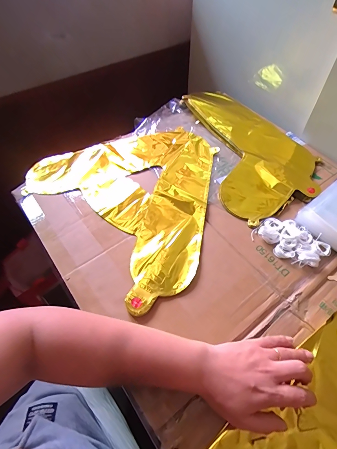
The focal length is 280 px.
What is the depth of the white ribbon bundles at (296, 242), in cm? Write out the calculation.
Edges: (261, 221), (319, 262)
Real span ≈ 11.7 cm
Span in the image = √((319 - 261)² + (262 - 221)²) = 71 px
Distance = focal length × real span / span in the image = 280 × 11.7 / 71 = 46.1 cm
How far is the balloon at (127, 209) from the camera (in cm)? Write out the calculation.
Edges: (23, 192), (208, 192)
Real span ≈ 35.7 cm
Span in the image = 208 - 23 = 185 px
Distance = focal length × real span / span in the image = 280 × 35.7 / 185 = 54.0 cm
